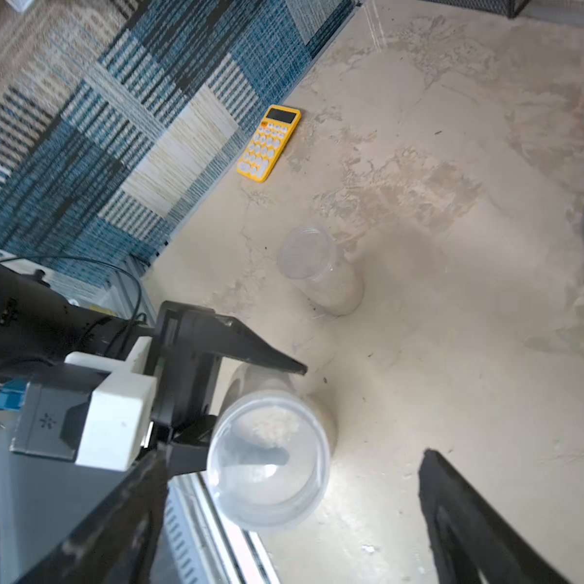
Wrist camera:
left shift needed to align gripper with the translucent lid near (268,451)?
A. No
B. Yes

B

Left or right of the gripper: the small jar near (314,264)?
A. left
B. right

B

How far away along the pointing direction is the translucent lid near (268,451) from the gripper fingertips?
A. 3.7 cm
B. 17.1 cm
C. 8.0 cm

A

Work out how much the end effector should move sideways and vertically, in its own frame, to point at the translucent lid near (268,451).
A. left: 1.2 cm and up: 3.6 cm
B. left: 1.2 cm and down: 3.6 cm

B

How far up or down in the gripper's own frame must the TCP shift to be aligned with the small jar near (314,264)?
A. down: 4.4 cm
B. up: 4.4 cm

A

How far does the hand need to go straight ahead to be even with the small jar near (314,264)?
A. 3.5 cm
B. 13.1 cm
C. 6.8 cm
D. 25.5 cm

D

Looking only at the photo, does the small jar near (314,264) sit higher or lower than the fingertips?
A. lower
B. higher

B

